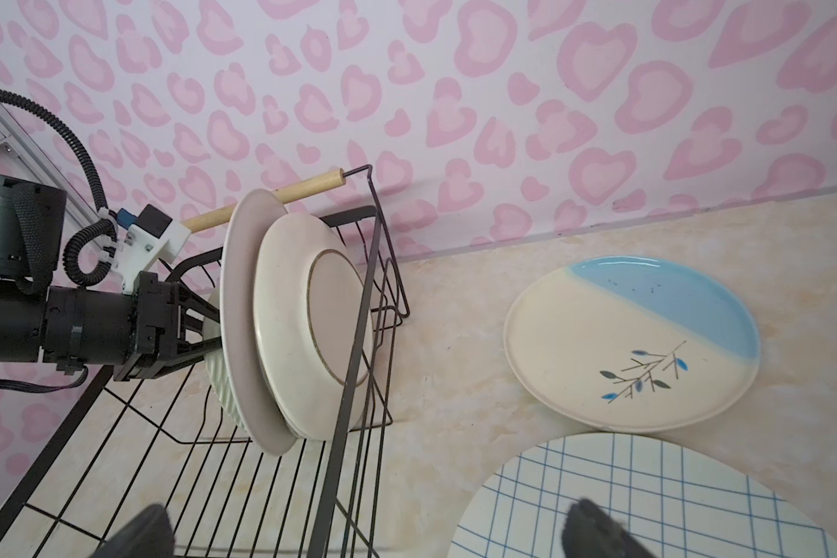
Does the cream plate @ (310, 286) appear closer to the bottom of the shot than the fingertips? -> no
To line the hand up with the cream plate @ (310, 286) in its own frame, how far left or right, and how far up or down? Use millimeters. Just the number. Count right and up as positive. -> [-44, -64]
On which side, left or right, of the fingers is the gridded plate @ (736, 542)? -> right
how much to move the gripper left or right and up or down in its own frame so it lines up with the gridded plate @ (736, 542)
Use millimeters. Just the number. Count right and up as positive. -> [250, -166]
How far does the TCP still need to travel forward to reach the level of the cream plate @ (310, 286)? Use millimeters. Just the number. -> 264
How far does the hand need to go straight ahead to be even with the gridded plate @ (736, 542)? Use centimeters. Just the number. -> 10.3
